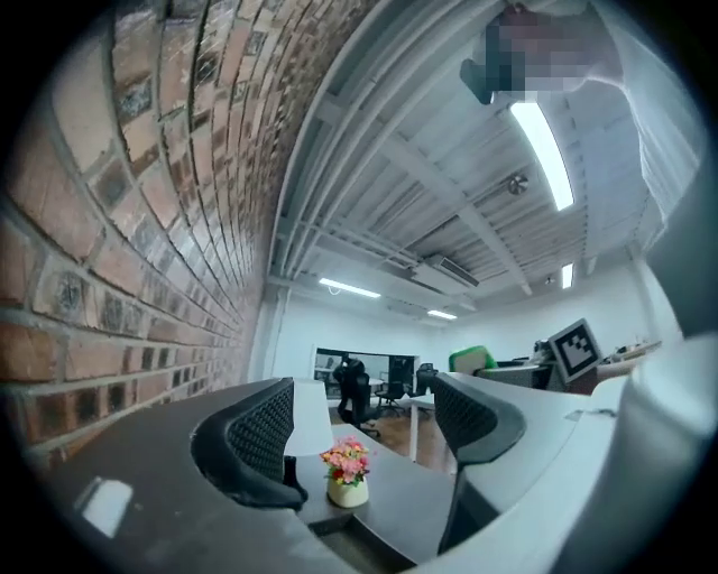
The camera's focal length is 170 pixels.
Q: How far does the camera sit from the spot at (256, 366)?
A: 299.5 centimetres
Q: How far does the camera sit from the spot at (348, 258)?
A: 265.8 centimetres
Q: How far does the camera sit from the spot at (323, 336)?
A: 378.9 centimetres
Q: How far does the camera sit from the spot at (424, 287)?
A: 339.5 centimetres
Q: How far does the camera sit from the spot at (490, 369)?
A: 18.9 centimetres
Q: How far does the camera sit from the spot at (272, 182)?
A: 83.2 centimetres
